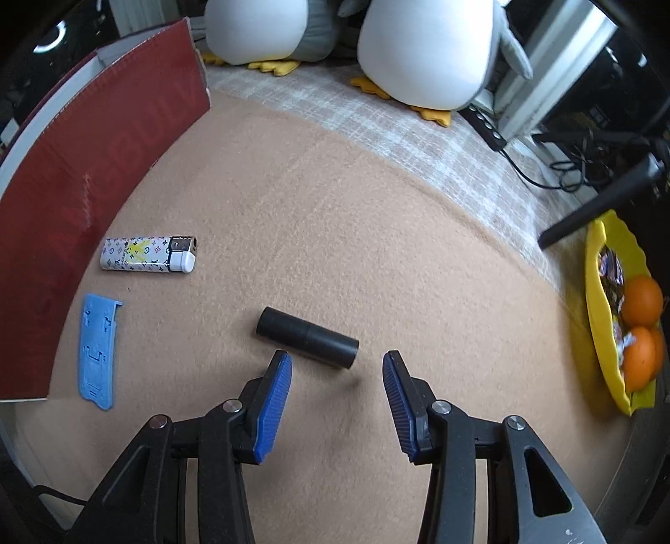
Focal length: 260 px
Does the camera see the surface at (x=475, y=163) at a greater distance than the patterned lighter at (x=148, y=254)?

Yes

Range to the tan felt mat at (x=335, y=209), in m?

About 0.160 m

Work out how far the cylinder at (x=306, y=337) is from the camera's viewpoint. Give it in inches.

About 5.0 in

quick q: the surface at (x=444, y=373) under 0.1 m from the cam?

No

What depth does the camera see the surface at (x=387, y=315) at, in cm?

About 14.8 cm

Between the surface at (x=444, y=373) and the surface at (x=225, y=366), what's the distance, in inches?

About 5.1 in

